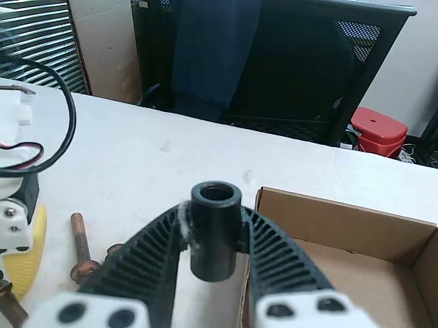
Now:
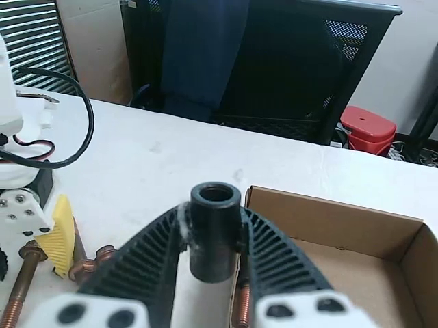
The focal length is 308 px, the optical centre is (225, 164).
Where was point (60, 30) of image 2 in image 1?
[72, 29]
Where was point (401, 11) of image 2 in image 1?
[415, 12]
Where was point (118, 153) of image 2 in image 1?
[128, 152]
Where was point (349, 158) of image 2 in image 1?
[360, 160]
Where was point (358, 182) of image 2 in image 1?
[369, 184]
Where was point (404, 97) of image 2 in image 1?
[416, 99]
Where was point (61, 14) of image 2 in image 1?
[73, 14]
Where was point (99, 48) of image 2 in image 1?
[110, 47]
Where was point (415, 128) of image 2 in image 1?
[427, 131]
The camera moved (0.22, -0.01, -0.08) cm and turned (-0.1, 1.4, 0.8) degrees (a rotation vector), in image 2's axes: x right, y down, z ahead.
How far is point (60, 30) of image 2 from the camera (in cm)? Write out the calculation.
Same point in image 1: (72, 29)
Lens distortion: small
With the camera's turn undone = (72, 29) rotated by (0.1, -1.4, -0.8) degrees = (60, 29)
Parallax in y = 29 - 30 = -1 px, too small to triangulate
Estimated depth ≈ 122.3 cm
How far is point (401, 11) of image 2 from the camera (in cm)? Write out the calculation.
Same point in image 1: (415, 12)
Lens distortion: small
With the camera's turn undone = (415, 12) rotated by (0.1, -1.4, -0.8) degrees = (403, 11)
Parallax in x = 403 - 401 = 2 px, too small to triangulate
Estimated depth ≈ 47.8 cm
